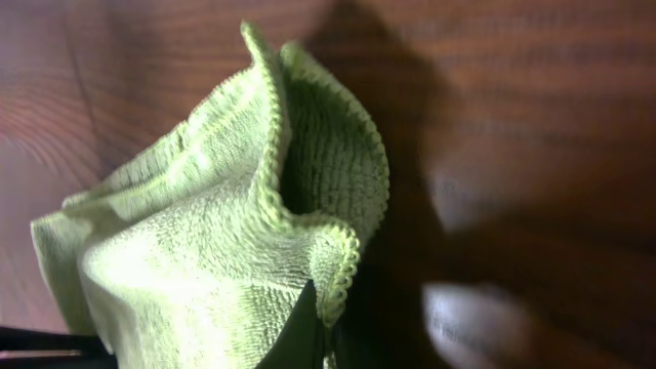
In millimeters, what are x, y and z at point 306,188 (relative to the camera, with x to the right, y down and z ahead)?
(-6, 2, 106)

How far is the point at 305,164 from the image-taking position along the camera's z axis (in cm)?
10.5

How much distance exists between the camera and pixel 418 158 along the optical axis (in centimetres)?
8.3

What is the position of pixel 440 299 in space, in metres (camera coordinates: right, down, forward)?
(0.028, 0.029, 0.082)

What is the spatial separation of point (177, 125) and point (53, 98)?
0.232 m

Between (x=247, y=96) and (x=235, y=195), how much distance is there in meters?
0.036

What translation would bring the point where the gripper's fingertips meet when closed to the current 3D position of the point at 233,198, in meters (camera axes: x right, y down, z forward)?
(-0.033, -0.029, 0.025)

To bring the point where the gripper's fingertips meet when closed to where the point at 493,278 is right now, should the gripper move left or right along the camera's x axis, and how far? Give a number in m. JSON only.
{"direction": "right", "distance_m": 0.038}

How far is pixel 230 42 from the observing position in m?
0.129

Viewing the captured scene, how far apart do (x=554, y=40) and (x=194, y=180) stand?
0.132 m

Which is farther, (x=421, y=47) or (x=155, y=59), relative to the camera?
(x=155, y=59)

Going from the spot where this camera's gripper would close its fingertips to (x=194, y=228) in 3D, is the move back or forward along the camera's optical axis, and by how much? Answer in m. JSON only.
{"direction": "forward", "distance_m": 0.037}

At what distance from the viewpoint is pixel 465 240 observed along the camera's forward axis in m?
0.077

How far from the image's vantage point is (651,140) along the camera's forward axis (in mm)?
56

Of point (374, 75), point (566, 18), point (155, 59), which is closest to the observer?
point (566, 18)

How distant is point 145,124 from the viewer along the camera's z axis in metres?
0.181

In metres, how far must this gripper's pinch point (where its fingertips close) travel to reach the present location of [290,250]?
0.020

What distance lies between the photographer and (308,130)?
104mm

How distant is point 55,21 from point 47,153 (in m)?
0.127

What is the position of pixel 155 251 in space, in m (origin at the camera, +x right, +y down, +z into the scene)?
(-0.076, 0.031, 0.149)

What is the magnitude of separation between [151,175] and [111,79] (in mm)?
87

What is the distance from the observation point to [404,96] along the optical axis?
8.4 cm

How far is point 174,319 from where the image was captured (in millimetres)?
157

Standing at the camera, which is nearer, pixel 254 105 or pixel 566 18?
pixel 566 18

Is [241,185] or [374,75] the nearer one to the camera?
[374,75]

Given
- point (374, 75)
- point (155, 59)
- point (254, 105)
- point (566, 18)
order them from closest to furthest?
point (566, 18), point (374, 75), point (254, 105), point (155, 59)

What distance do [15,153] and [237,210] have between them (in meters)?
0.499
